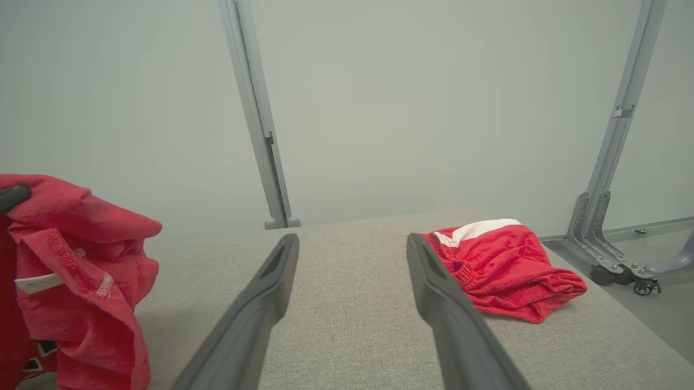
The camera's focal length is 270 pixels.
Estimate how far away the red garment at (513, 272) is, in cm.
32.4
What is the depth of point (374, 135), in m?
0.74
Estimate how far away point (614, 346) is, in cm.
24.1
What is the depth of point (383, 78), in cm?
67.5
